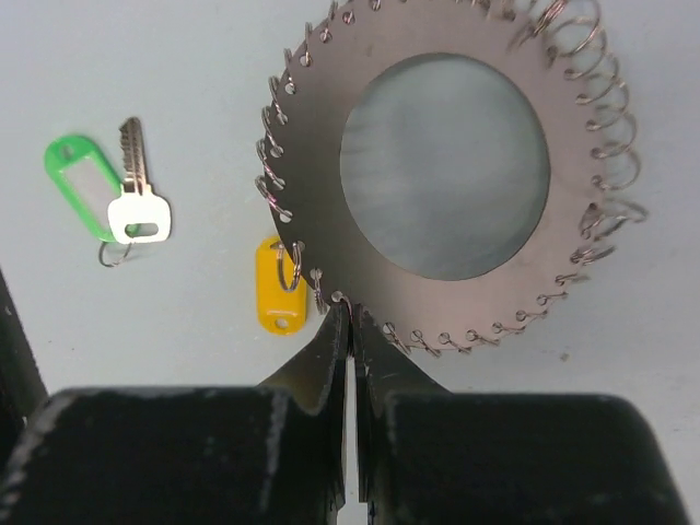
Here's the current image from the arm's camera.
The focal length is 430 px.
What's the straight distance from the surface at 328,488 over to the surface at 684,392?
Options: 87 centimeters | 44 centimeters | 170 centimeters | 22 centimeters
22 centimeters
From this vantage point, how far off is the surface at 140,384?
Options: 45 centimeters | 21 centimeters
21 centimeters
need distance the surface at 382,364 to the surface at 535,371
Options: 8 centimeters | 27 centimeters | 14 centimeters | 4 centimeters
14 centimeters
Along the viewing direction, how far away is the surface at 614,236?
Options: 19 centimeters | 32 centimeters
19 centimeters
Camera distance of the surface at 684,392?
Options: 21 centimeters | 34 centimeters | 8 centimeters | 13 centimeters
21 centimeters
Estimate the distance between the camera and the surface at 382,364.
Options: 5 centimeters | 9 centimeters
9 centimeters
